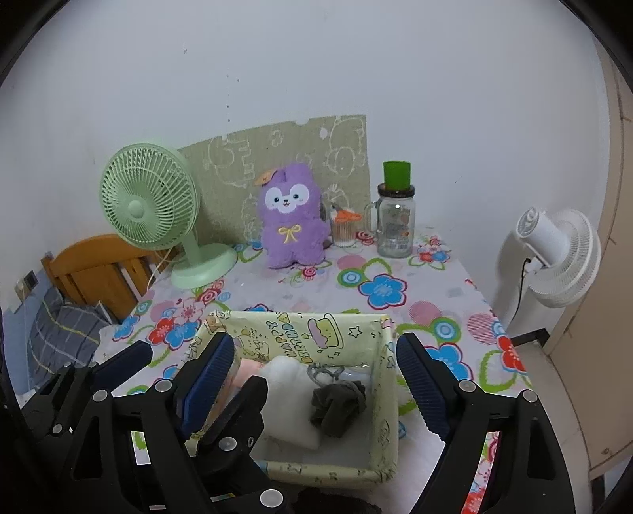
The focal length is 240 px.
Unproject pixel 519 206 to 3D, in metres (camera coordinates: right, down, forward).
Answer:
(0.603, -0.191, 0.509)

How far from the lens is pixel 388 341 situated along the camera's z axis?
0.195 metres

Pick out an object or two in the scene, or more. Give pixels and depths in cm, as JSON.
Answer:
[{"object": "purple plush", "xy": [293, 218], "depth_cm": 45.2}, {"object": "desk", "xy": [435, 285], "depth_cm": 38.1}, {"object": "yellow box", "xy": [386, 399], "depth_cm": 15.4}]

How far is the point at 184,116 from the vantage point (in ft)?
1.400

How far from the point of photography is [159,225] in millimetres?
352

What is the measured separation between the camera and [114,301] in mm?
723

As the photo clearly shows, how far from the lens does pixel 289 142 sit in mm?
476

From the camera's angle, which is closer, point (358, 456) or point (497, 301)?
point (358, 456)

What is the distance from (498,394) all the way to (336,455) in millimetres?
201

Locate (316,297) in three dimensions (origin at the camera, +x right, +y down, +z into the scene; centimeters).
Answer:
(0.3, 4.4, 40.3)

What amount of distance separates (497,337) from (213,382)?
1.169 ft

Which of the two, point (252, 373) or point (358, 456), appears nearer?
point (358, 456)

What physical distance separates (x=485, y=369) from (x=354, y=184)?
0.453 m

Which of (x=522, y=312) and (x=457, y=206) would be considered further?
(x=522, y=312)

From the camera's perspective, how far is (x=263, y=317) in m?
0.241

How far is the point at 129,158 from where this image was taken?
0.280 metres

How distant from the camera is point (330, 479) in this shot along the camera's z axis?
4.24 inches

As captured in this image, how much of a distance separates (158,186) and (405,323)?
431 mm
